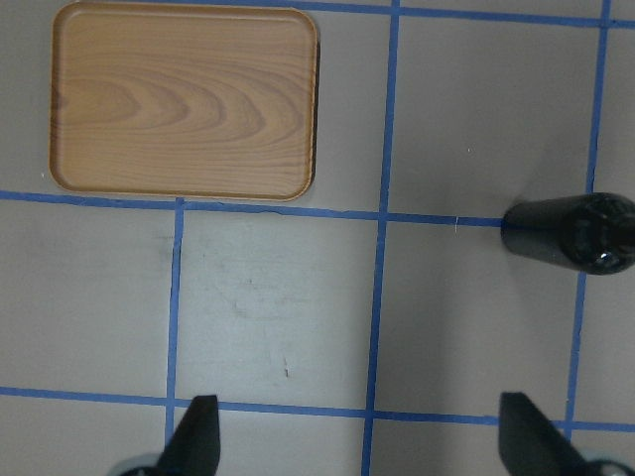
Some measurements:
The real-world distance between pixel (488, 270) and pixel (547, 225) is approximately 128 mm.
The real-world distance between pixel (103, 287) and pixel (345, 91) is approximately 369 mm.
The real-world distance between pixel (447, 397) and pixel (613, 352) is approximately 205 mm.
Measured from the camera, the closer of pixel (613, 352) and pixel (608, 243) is pixel (608, 243).
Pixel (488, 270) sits 544 mm from the camera.
